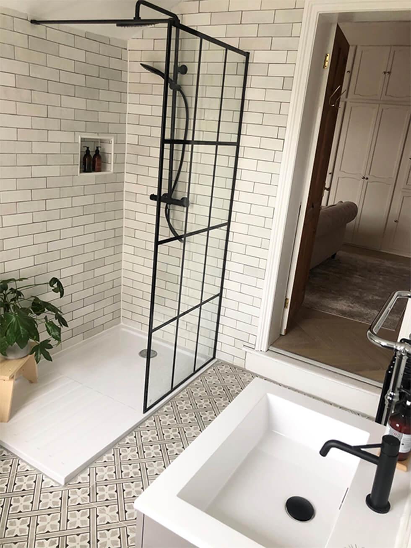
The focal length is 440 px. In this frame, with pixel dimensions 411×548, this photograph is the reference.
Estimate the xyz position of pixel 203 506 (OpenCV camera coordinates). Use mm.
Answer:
(-7, 662, 1242)

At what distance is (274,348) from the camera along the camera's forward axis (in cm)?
325

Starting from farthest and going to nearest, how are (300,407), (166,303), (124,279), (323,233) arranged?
(323,233) > (124,279) > (166,303) > (300,407)

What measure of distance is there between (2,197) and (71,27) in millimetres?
1152

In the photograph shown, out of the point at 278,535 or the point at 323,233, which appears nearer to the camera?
the point at 278,535

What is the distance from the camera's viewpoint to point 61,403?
8.88 feet

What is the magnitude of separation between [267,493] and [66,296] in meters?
2.28

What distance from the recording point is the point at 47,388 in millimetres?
2834

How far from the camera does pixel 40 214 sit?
9.25ft

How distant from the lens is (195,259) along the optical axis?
2807 mm

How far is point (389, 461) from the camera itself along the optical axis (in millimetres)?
1057

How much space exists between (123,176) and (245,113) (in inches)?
43.5

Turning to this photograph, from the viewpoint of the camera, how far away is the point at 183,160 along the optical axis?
2.43m

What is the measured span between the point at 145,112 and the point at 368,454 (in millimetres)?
2835

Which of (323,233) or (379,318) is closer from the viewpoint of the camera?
(379,318)

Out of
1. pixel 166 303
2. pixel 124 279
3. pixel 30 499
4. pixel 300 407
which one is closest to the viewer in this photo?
pixel 300 407

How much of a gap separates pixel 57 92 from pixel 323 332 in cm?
267

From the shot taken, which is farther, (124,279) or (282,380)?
(124,279)

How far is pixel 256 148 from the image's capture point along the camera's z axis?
2.90 metres

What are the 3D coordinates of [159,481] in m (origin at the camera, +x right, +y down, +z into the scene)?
(-0.12, 0.56, 1.19)

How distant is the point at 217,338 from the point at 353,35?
5.09 metres

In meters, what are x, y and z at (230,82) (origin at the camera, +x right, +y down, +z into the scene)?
(0.15, -1.17, 2.67)

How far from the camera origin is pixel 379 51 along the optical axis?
6027mm
